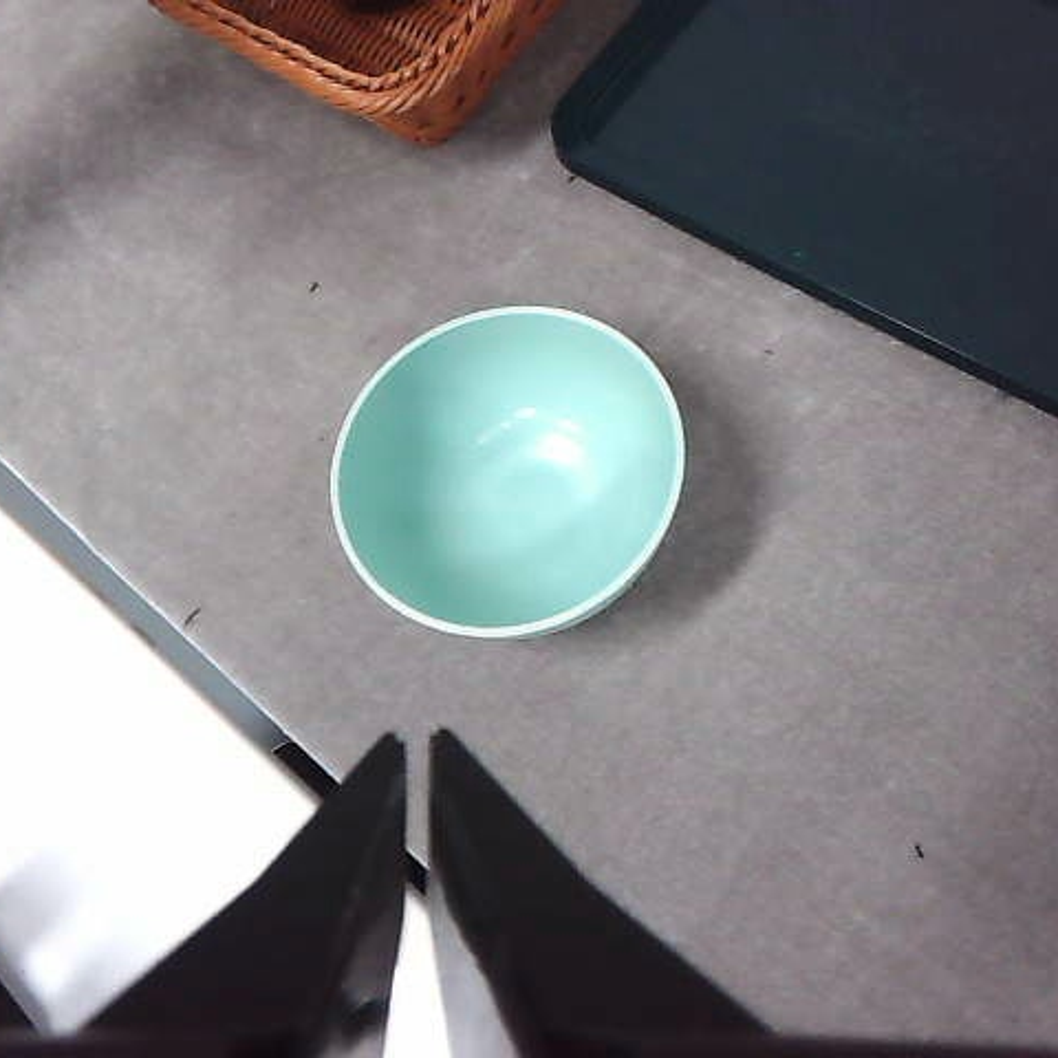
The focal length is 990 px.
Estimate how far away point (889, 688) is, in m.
0.32
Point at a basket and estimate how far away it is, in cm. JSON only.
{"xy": [411, 67], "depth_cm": 39.2}
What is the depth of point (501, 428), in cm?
38.3
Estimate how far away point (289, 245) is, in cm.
46.1
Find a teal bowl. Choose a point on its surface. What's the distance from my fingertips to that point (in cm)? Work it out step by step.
Where the fingertips would meet: at (420, 764), depth ≈ 12.3 cm
Teal bowl: at (510, 461), depth ≈ 38.3 cm
Forward = object depth - fingertip depth = 38.3 - 12.3 = 26.0 cm
Right of the fingertips ≈ 3.7 cm
Down from the fingertips ≈ -5.4 cm
Straight-line distance = √(forward² + right² + down²) = √(26.0² + 3.7² + (-5.4)²) = 26.8 cm
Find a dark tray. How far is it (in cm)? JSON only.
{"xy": [887, 153], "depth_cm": 38.5}
